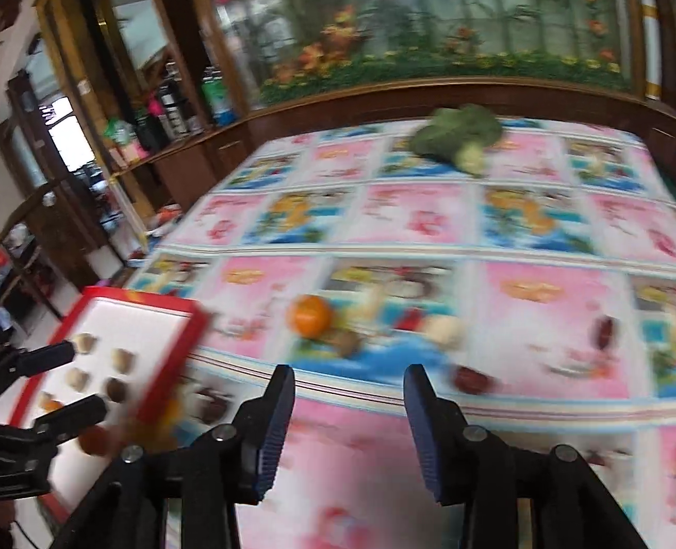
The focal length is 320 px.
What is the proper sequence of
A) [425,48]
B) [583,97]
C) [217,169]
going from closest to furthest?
[583,97] < [425,48] < [217,169]

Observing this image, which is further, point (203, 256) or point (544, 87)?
point (544, 87)

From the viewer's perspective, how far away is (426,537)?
0.402ft

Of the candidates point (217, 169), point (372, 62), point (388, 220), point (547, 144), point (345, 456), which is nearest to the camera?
point (345, 456)

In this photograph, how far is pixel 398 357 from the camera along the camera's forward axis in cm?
21.8

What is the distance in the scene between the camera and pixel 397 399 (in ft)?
0.638

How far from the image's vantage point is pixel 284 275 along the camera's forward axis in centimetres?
32.2

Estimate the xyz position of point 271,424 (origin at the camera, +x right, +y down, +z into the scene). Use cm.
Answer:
(-1.9, 4.3, 8.3)

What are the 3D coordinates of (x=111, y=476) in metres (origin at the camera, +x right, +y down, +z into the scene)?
(-0.059, 0.050, 0.053)

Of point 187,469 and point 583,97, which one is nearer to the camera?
point 187,469

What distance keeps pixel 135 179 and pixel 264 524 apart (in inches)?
87.39

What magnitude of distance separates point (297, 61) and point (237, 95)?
1.116 ft

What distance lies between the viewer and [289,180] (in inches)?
19.83

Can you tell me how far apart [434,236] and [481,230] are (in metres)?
0.050

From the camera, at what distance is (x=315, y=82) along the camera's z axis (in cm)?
118.6

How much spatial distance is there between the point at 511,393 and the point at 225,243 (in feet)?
1.216

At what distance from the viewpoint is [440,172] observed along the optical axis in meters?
0.400

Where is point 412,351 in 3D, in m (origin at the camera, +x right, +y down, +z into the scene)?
(0.053, 0.055, 0.218)

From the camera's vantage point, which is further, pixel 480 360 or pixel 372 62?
pixel 372 62

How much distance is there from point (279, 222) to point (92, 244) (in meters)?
3.856

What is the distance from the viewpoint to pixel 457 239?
292 mm

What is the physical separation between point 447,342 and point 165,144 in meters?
1.834

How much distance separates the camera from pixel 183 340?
0.261 metres
